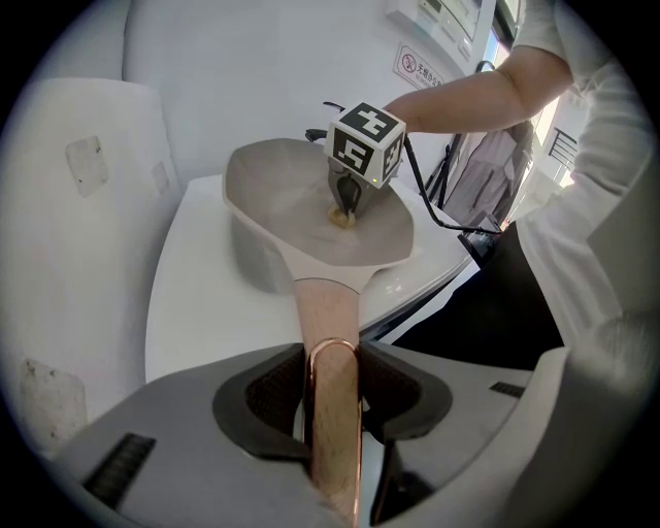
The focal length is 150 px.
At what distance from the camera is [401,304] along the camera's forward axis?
0.605 ft

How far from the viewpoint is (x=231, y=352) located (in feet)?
0.346

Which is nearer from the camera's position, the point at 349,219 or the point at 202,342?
the point at 202,342

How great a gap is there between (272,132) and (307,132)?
11.4 centimetres

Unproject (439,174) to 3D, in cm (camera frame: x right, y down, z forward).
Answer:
(51.0, -42.0, 58.8)

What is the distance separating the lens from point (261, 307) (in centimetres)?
13.7

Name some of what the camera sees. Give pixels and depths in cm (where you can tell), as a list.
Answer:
- white desk [196, 308]: 11.7 cm
- pan [277, 196]

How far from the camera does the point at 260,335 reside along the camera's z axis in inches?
4.75

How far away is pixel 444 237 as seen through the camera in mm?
340

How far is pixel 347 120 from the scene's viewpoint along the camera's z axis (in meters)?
0.139

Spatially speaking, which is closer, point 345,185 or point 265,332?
point 265,332

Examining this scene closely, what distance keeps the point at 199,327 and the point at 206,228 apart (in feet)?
0.470

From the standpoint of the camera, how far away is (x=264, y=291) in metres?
0.149

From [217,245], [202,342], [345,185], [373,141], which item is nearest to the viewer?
[202,342]

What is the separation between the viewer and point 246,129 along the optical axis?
0.271 meters

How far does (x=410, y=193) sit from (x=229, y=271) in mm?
603

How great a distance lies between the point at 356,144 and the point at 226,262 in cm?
20.1

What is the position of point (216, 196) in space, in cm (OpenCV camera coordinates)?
(-21.5, -12.5, 23.6)
